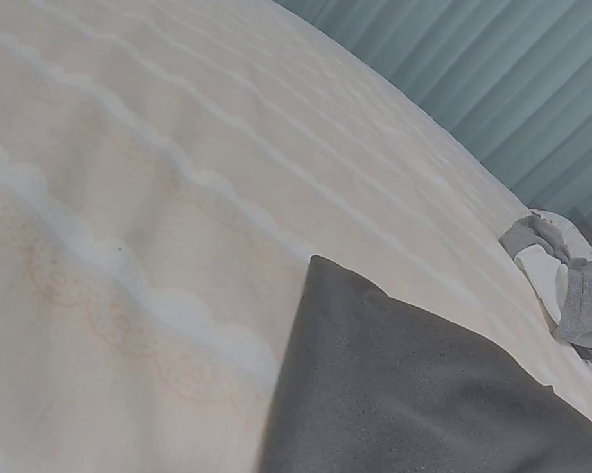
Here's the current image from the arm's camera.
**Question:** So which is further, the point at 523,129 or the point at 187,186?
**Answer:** point at 523,129

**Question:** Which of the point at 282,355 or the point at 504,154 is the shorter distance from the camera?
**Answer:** point at 282,355

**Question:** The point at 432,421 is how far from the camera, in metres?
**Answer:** 0.113

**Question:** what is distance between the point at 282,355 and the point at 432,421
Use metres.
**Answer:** 0.068

